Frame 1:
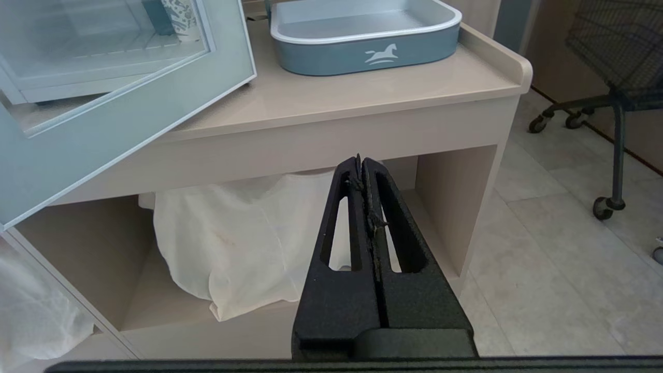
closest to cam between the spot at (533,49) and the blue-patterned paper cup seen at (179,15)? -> blue-patterned paper cup seen at (179,15)
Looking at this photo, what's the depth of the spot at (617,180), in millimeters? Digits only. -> 1276
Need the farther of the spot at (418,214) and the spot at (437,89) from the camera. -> spot at (418,214)
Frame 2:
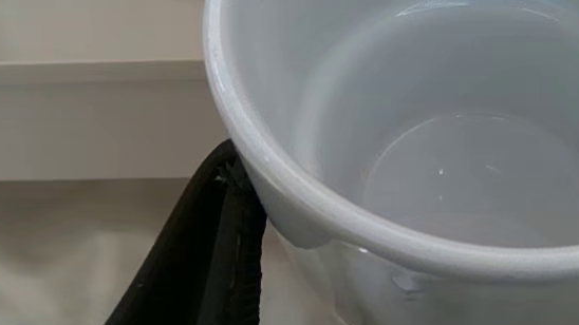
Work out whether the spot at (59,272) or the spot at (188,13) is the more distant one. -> spot at (59,272)
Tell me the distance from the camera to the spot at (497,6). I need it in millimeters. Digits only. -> 132
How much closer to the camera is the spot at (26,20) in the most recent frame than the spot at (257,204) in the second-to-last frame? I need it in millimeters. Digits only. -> 163
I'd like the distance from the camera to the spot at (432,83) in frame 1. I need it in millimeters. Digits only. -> 515
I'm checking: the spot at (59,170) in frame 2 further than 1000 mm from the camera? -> nope
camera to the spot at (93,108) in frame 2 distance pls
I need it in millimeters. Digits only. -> 500
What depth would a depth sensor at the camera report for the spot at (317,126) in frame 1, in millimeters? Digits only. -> 489
